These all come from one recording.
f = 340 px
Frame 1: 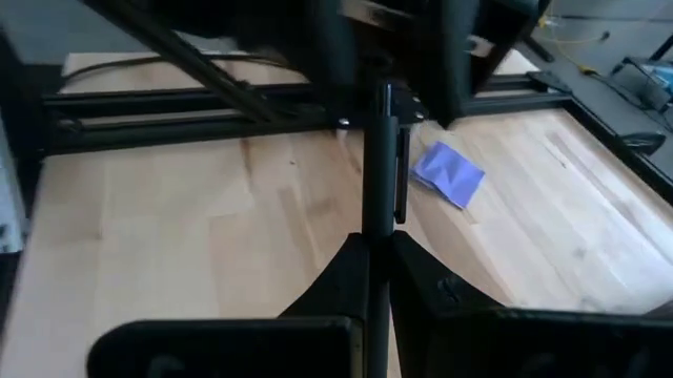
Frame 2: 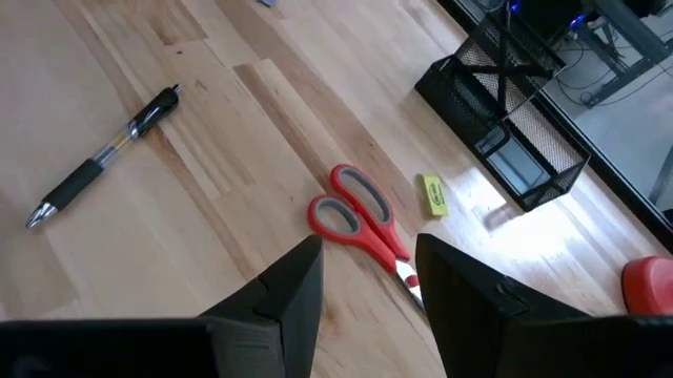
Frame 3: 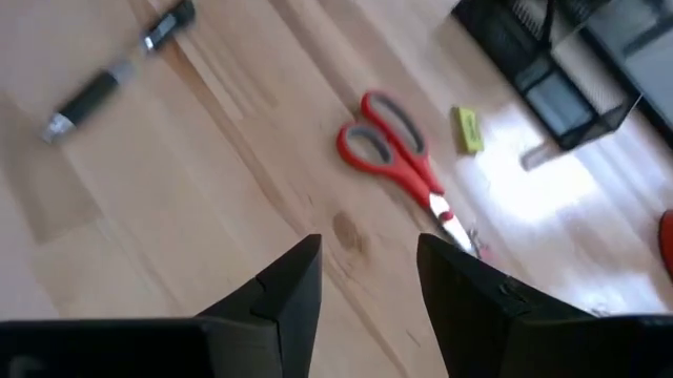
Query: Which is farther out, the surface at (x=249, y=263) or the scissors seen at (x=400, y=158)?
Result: The scissors seen at (x=400, y=158) is more distant.
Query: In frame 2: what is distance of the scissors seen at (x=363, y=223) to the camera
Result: Roughly 28.8 cm from the viewpoint.
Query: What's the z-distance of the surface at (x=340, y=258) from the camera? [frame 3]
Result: 23.1 cm, roughly.
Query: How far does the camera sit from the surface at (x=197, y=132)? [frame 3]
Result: It's about 22.3 cm away.
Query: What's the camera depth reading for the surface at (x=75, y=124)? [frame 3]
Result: The surface at (x=75, y=124) sits about 19.3 cm away.
